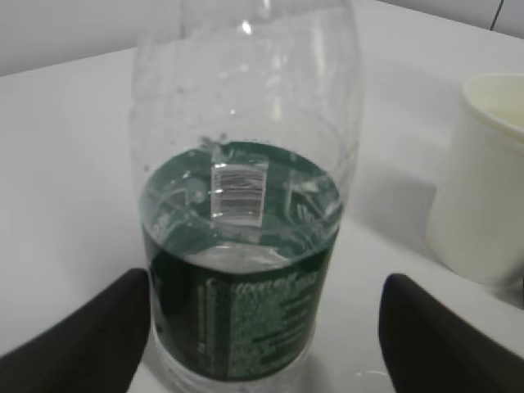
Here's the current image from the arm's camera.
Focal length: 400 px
1. what sideways move puts the gripper in line with the cup near (472, 232)?
a) 3.7 inches to the left
b) 3.7 inches to the right
b)
2. How deep is the cup near (472, 232) relative to the fingertips, in the gripper's pointing direction?
a) 7.7 inches
b) 13.4 inches
c) 2.6 inches
d) 4.5 inches
c)
